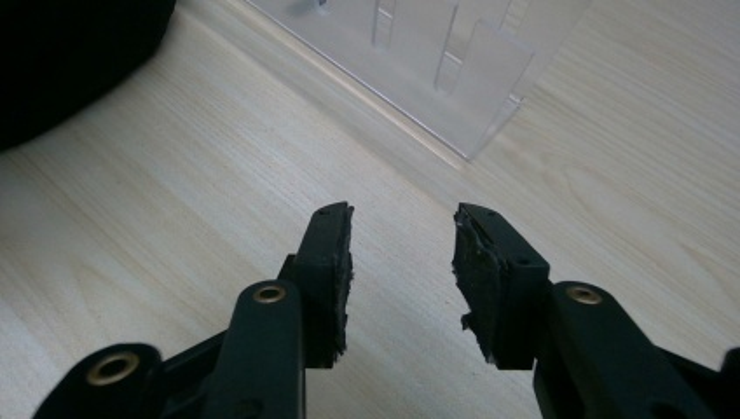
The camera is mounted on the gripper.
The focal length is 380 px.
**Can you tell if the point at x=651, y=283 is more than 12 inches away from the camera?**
No

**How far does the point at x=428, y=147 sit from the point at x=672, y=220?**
About 5.5 inches

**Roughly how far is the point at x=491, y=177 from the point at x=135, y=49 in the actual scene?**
About 7.7 inches

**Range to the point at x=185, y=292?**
About 5.7 inches

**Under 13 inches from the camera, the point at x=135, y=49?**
Yes

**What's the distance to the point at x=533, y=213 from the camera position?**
About 7.5 inches

